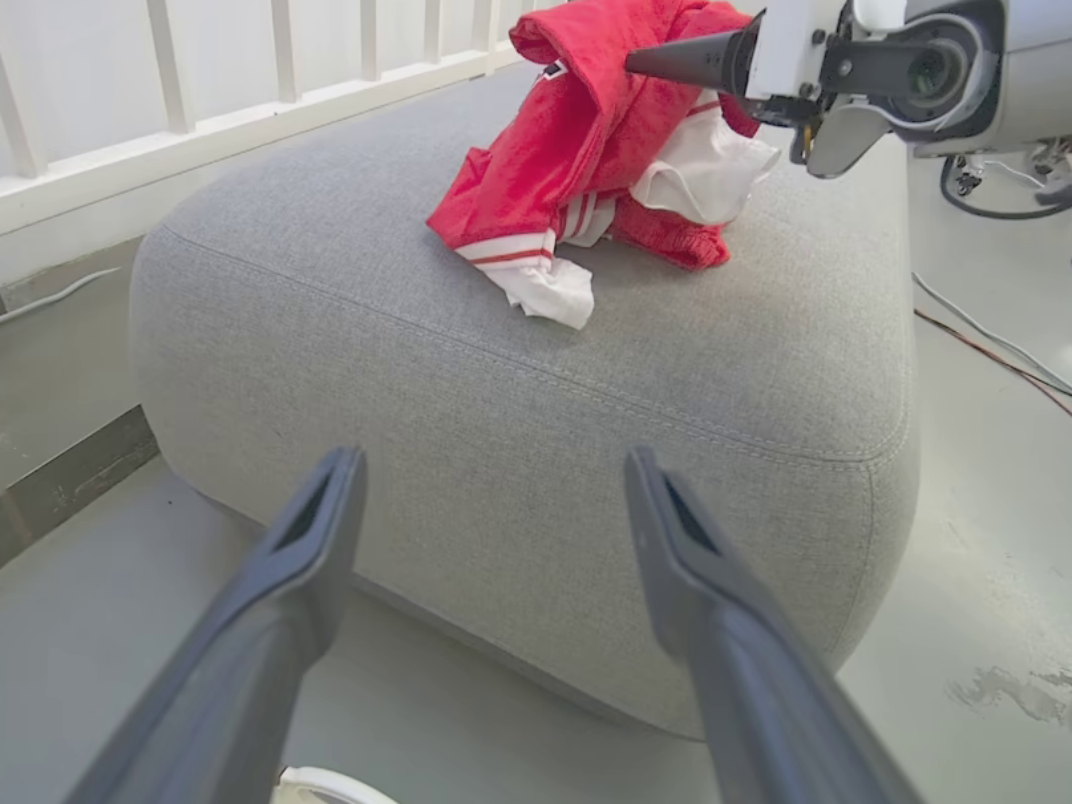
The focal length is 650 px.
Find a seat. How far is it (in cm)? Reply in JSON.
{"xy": [420, 347], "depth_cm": 36.7}
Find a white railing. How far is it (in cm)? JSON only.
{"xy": [21, 200], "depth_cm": 60.2}
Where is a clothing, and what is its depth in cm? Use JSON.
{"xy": [579, 146], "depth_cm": 32.4}
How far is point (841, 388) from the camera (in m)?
0.339
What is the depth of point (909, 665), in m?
0.609
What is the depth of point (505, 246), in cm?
33.9
